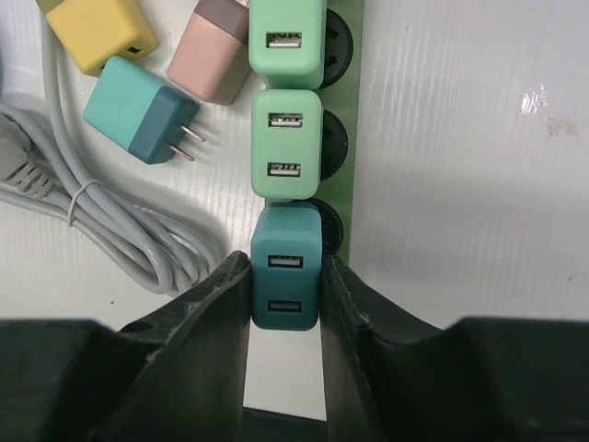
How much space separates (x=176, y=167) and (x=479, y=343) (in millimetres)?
206

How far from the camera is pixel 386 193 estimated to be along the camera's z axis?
20.7 cm

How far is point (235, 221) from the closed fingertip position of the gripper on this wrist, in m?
0.079

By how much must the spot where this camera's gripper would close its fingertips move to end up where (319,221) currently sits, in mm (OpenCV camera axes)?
(13, -17, -13)

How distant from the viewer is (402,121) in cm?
19.8

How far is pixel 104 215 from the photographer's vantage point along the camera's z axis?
19.4 centimetres

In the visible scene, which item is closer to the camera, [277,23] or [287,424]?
[277,23]

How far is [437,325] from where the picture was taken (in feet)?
0.722

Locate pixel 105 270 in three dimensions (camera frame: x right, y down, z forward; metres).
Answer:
(-0.122, 0.034, 0.235)

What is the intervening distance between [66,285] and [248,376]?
136 mm

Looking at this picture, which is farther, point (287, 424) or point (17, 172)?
point (287, 424)

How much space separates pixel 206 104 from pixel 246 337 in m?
0.135

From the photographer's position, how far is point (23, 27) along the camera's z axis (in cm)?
20.8

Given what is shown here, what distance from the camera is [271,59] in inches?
5.02

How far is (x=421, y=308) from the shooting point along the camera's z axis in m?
0.219

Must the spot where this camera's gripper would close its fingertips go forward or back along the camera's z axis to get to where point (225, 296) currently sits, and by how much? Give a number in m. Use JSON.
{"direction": "back", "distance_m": 0.053}

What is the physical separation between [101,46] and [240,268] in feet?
0.468

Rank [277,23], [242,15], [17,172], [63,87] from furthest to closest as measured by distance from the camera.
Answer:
[63,87] → [17,172] → [242,15] → [277,23]

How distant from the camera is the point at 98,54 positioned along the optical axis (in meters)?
0.183

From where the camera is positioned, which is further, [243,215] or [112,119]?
[243,215]

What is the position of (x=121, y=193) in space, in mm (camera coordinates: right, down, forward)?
(-106, -15, 223)

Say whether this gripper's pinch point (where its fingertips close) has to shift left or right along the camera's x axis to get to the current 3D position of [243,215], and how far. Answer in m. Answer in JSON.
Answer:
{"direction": "left", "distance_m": 0.027}

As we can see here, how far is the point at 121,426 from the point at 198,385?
0.94 inches

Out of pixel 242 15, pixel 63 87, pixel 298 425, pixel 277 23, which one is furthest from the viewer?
pixel 298 425

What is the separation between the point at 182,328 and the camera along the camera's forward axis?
0.220 feet

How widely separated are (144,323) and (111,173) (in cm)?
17.2

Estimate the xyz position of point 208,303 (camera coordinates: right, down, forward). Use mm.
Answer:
(-20, 20, 84)
